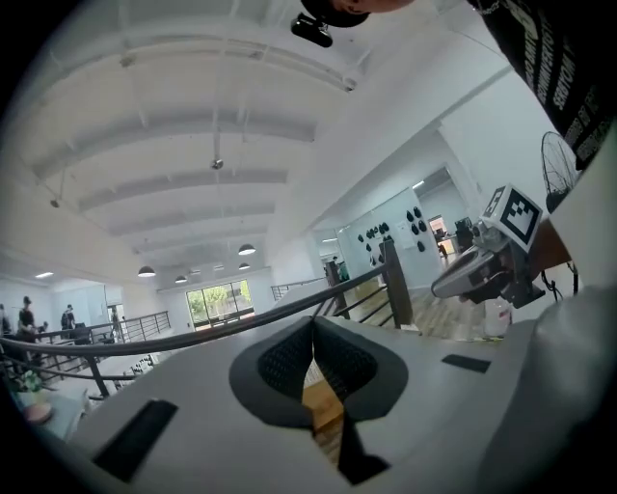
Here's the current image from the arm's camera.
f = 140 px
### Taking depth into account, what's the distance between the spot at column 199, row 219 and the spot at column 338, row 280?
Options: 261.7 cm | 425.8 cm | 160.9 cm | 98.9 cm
425.8 cm

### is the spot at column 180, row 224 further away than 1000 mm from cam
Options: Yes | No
Yes

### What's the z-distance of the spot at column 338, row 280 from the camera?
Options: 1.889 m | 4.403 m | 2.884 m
2.884 m

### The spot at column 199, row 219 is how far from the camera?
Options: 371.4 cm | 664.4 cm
371.4 cm

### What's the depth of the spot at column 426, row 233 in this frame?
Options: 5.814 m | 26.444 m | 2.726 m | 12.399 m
2.726 m

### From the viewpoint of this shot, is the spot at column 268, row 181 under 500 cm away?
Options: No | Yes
Yes

